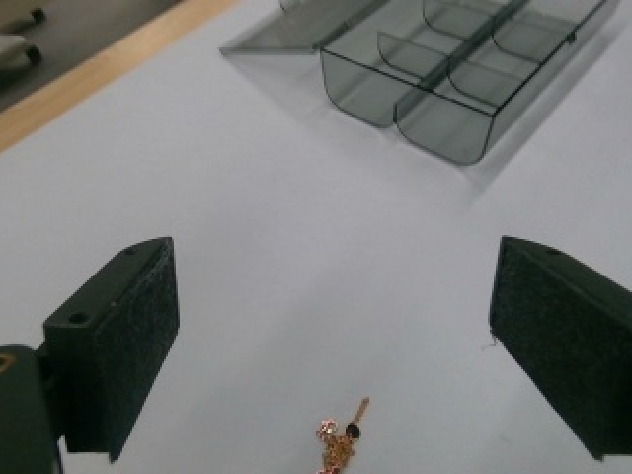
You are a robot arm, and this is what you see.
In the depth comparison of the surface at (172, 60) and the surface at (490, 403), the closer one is the surface at (490, 403).
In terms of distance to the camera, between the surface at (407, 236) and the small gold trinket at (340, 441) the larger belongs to the surface at (407, 236).
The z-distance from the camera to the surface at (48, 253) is 26.3 centimetres.
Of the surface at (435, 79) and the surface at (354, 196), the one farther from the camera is the surface at (435, 79).
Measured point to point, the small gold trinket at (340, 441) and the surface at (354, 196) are 13.9 centimetres apart.
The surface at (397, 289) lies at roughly 22.6 centimetres from the camera.
